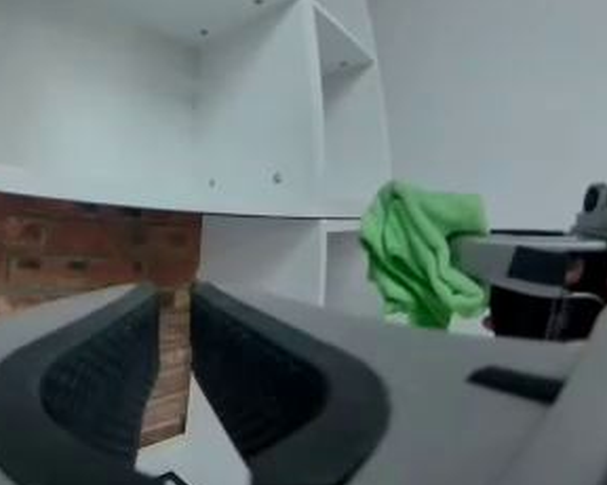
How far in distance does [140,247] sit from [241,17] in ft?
1.450

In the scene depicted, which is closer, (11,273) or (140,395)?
(140,395)

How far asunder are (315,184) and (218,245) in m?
0.207

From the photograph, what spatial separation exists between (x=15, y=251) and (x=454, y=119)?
1090 mm

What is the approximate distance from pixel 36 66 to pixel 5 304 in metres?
0.357

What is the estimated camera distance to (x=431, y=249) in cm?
22.3

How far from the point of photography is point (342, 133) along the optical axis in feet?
2.275

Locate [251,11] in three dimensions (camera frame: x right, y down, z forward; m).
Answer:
(-0.057, -0.356, 0.415)

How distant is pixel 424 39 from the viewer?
91.6 cm

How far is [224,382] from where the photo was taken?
0.110m

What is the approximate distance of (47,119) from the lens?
0.998 ft

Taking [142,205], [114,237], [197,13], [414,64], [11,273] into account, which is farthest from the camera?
[414,64]

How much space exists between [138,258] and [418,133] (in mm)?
851

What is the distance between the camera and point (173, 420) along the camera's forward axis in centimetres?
65.2

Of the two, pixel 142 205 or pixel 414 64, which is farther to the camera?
pixel 414 64

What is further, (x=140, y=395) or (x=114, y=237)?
(x=114, y=237)

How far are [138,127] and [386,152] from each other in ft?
1.609

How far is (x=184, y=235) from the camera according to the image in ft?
2.004

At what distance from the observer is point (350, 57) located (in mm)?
617

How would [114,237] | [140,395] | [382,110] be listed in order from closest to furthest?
[140,395] < [114,237] < [382,110]

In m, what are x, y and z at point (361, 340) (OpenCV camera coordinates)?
(0.015, 0.024, 0.086)

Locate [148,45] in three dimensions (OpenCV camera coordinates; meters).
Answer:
(-0.244, -0.325, 0.417)

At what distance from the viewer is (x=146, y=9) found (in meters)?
0.359
